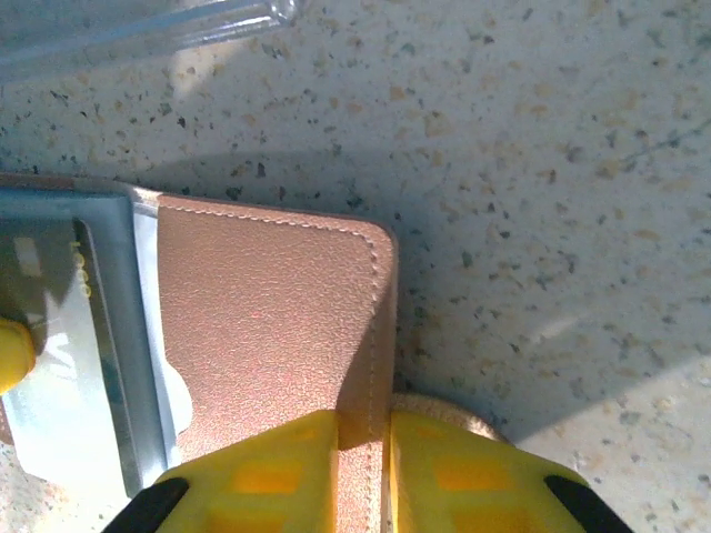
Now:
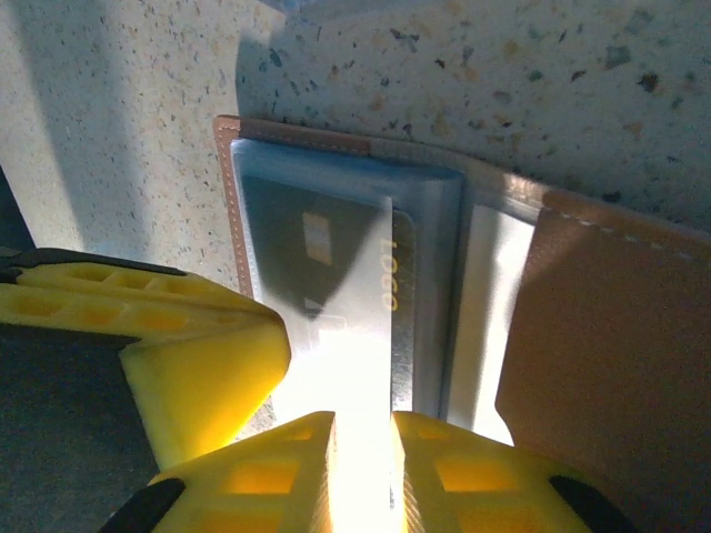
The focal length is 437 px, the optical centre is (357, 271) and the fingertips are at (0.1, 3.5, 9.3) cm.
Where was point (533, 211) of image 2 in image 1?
[154, 209]
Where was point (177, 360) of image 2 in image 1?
out of view
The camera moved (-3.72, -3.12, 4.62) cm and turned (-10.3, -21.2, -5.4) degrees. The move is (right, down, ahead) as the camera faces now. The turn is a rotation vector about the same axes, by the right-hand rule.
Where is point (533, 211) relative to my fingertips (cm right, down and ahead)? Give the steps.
In image 1: (154, 209)
Lens distortion: small
Corrected for the turn = (154, 209) rotated by (10.3, 21.2, 5.4) degrees = (334, 124)
Shift in x = 334 − 533 = -199 px
Pixels from centre = 334 − 357 = -23 px
Depth = (focal length × move right − pixels from centre × move ahead) ÷ shift = (437 × (-3.72) − (-23) × 4.62) ÷ (-199) = (-1625.64 − (-106.26)) ÷ (-199) = -1519.38 ÷ (-199) = 7.6 cm
Right of the camera = (x − centre x) × depth ÷ focal length = (533 − 357) × 7.6 ÷ 437 = 3.1 cm
Down from the camera = (y − centre y) × depth ÷ focal length = (211 − 271) × 7.6 ÷ 437 = -1.0 cm
Offset = (right, down, depth) − fingertips = (3.1, -1.0, 7.6) − (0.1, 3.5, 9.3) = (3.0, -4.5, -1.7) cm
If I closed now, would that point be between the fingertips? no
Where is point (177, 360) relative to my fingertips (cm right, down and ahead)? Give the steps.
In image 1: out of view, so can't triangulate
Estimated depth ≈ 8.4 cm
Right of the camera = (x − centre x) × depth ÷ focal length = (177 − 357) × 8.4 ÷ 437 = -3.5 cm
Down from the camera = (y − centre y) × depth ÷ focal length = (360 − 271) × 8.4 ÷ 437 = 1.7 cm
Offset = (right, down, depth) − fingertips = (-3.5, 1.7, 8.4) − (0.1, 3.5, 9.3) = (-3.6, -1.8, -0.9) cm
If I closed now, would that point be between the fingertips? no
